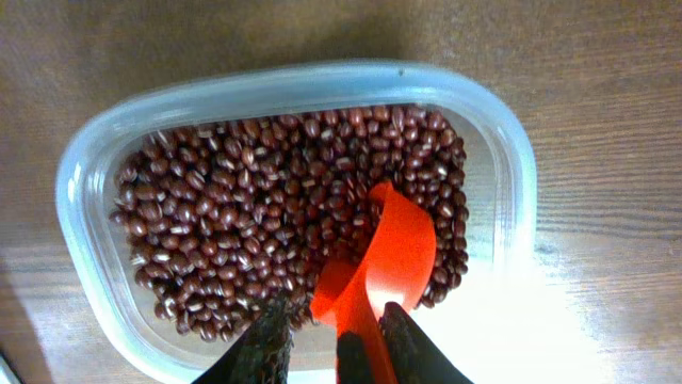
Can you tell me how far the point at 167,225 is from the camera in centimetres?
13.3

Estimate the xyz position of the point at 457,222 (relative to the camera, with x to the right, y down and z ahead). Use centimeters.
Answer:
(5.0, 1.3, 14.4)

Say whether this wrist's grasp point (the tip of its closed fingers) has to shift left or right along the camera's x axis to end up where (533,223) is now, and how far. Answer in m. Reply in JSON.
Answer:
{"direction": "right", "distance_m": 0.066}

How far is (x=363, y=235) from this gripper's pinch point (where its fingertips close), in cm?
4.6

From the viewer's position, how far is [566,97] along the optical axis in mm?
172

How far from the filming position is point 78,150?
11.0 cm

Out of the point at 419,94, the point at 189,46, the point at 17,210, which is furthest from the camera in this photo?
the point at 17,210

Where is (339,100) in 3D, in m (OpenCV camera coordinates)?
(0.000, -0.029, 0.113)

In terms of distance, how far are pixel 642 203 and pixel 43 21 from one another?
0.325 meters

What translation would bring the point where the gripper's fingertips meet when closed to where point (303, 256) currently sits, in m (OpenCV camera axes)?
(-0.014, -0.008, 0.047)

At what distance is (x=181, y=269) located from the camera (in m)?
0.138

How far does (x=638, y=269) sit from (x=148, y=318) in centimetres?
26.2

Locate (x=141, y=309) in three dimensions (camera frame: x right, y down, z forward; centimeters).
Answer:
(-8.0, 4.8, 14.0)

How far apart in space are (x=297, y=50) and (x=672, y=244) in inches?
9.22

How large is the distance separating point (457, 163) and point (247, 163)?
83 mm

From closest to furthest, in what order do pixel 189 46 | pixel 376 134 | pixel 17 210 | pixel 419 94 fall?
1. pixel 419 94
2. pixel 376 134
3. pixel 189 46
4. pixel 17 210

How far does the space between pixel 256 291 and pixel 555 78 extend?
0.174 m

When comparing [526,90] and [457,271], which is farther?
[526,90]

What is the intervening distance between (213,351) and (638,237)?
233 mm

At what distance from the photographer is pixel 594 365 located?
22.4cm

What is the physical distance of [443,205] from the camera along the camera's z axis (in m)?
0.139

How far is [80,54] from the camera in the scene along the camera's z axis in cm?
17.2

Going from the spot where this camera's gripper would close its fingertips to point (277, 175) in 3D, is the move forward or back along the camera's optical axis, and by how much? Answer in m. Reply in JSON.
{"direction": "forward", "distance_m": 0.042}

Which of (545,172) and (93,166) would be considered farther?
(545,172)

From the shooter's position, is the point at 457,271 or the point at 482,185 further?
the point at 482,185

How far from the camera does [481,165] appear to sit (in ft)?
0.601

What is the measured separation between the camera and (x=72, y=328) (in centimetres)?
22.3
